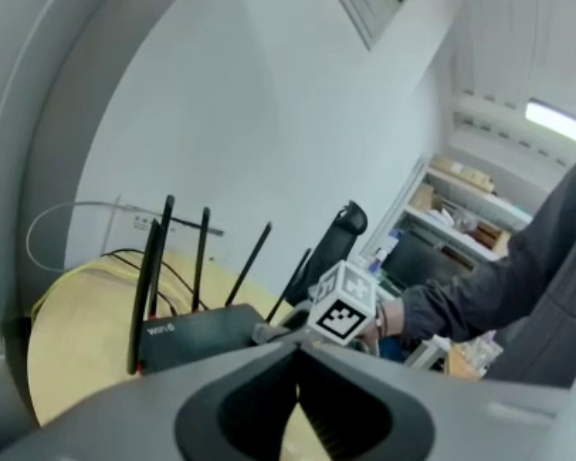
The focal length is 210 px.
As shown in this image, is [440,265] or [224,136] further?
[440,265]

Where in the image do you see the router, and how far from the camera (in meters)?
[195,332], 0.289 meters

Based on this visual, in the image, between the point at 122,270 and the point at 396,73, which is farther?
the point at 396,73

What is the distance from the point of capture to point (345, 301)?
9.87 inches

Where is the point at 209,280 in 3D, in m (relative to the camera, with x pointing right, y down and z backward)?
(-0.203, 0.126, -0.522)

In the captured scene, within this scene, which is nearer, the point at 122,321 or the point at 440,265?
the point at 122,321

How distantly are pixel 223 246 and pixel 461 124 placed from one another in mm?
2511

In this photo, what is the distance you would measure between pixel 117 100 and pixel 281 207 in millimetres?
524

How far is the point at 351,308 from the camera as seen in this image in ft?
0.83

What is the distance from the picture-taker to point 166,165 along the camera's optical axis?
451 mm

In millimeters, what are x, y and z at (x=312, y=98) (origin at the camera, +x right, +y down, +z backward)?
(69, -379, -565)

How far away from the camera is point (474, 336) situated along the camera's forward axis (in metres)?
0.23

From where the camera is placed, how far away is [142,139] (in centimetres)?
39.6

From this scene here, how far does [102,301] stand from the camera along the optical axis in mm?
275

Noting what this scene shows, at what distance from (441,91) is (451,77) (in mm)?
264

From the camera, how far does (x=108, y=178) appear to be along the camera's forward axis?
1.270 feet

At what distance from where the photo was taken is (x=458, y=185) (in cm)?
133.1

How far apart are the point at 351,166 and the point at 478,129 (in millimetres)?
1986
